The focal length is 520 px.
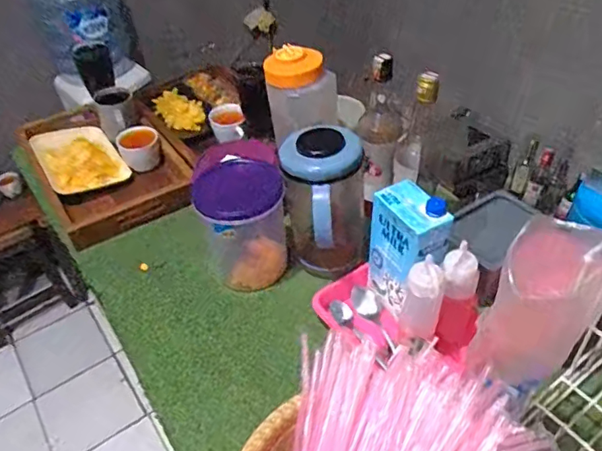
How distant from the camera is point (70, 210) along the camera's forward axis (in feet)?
3.339

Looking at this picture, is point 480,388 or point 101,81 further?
point 101,81

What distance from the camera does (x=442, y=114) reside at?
2.015m

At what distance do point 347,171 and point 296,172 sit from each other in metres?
0.077

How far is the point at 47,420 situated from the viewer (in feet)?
5.773

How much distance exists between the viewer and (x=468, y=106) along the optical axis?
6.566 ft

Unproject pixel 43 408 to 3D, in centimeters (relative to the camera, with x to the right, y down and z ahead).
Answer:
(-88.4, 62.8, 179.3)

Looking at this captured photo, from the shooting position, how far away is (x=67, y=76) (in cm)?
166.7

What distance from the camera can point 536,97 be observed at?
6.279ft

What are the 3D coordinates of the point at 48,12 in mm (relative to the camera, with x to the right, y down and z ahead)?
(-686, -580, 1420)

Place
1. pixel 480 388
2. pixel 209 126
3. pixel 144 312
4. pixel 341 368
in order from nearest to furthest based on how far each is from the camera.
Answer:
pixel 480 388
pixel 341 368
pixel 144 312
pixel 209 126

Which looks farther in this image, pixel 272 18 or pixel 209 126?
pixel 272 18

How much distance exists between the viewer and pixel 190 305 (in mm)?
835

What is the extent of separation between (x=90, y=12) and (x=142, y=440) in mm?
1398

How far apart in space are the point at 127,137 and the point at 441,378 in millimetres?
793

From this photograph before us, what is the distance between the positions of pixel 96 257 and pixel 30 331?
1.408 m

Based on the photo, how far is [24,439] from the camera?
170.4 centimetres

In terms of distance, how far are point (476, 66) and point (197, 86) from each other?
115.8cm

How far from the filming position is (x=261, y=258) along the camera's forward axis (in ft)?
2.916

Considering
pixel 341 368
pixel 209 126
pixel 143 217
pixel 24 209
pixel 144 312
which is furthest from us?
pixel 24 209

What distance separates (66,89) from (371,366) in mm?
1562

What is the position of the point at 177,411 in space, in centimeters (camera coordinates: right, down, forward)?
(-16.4, 24.6, 69.2)

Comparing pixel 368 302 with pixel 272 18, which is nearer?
pixel 368 302
